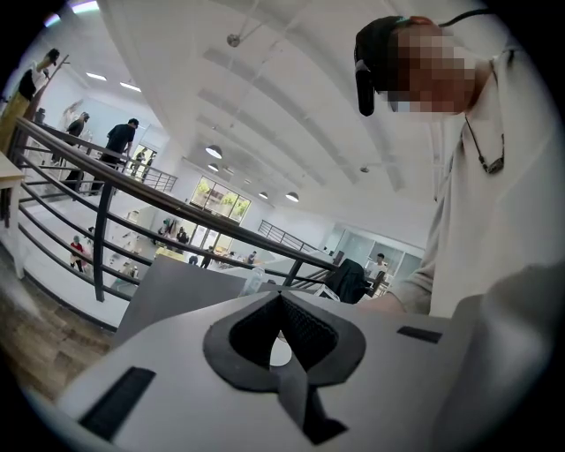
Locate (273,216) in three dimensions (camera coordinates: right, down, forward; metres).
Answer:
(-0.343, -0.455, 7.338)

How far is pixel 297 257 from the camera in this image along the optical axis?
107.6 centimetres

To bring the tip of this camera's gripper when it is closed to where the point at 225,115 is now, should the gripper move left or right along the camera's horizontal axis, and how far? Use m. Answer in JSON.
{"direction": "left", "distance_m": 1.691}

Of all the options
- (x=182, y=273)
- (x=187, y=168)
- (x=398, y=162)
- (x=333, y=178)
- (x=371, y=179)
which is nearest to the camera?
(x=182, y=273)

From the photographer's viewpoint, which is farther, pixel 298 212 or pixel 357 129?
pixel 298 212

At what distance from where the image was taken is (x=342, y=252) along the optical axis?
12.675 feet

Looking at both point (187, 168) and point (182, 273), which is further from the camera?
point (187, 168)

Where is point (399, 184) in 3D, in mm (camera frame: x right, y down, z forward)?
(3318, -1110, 2898)

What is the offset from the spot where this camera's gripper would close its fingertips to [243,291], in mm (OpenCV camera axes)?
(-163, 233, 419)

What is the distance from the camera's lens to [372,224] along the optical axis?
11.555 ft

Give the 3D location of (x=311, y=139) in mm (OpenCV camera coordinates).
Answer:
(884, -2398, 3311)

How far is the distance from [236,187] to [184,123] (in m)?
3.806

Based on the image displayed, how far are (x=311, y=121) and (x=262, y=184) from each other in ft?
14.861

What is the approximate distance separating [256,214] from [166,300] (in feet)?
22.867

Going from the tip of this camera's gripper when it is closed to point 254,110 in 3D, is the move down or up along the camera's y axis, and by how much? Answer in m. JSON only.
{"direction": "up", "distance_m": 3.236}

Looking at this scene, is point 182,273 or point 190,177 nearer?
point 182,273

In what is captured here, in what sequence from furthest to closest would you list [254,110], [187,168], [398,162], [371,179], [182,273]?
[187,168] → [371,179] → [254,110] → [398,162] → [182,273]

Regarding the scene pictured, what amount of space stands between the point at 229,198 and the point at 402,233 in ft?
23.472

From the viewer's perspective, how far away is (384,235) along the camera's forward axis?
3150 mm

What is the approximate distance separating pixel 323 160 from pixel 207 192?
5466 mm

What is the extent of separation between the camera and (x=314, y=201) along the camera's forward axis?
5773 millimetres

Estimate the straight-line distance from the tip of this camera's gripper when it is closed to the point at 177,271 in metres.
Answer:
0.624

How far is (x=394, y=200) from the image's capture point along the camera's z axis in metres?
3.193

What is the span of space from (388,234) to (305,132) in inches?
141.45

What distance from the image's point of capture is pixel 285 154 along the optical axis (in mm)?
4433

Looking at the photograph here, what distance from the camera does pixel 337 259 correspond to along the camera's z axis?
3825mm

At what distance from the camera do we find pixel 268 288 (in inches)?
32.23
